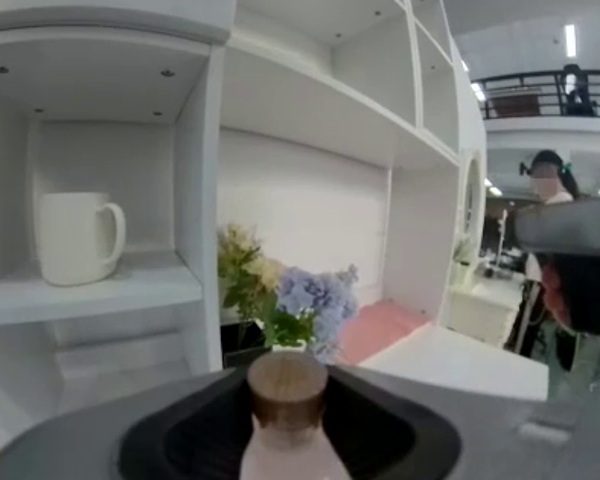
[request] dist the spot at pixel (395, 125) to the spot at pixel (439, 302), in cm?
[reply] 57.7 cm
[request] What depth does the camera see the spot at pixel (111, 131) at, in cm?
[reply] 30.3 cm
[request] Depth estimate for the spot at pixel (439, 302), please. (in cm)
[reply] 68.9 cm
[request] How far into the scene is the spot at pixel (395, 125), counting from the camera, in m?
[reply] 0.398 m
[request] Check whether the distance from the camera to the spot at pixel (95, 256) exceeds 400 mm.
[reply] No
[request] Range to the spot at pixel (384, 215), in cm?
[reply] 81.8 cm
